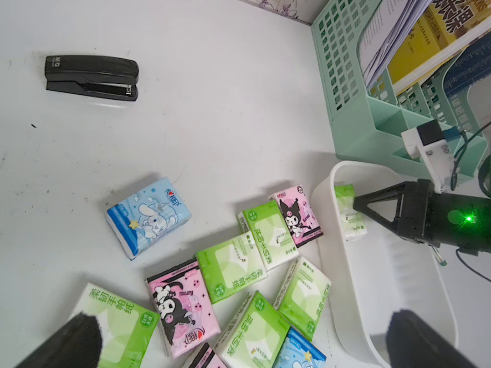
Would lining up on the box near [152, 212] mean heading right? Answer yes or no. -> No.
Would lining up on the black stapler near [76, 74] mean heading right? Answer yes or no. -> No.
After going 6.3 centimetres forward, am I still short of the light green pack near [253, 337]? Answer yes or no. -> Yes.
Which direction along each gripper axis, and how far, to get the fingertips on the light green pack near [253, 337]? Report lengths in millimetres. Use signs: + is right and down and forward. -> 8, 214, 139
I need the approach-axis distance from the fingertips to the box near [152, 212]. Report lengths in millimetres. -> 209
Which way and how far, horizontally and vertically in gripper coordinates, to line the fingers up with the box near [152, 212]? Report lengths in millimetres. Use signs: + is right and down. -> -101, 117
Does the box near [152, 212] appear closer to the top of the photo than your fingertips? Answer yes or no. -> Yes.
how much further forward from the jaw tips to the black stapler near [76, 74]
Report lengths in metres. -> 0.295
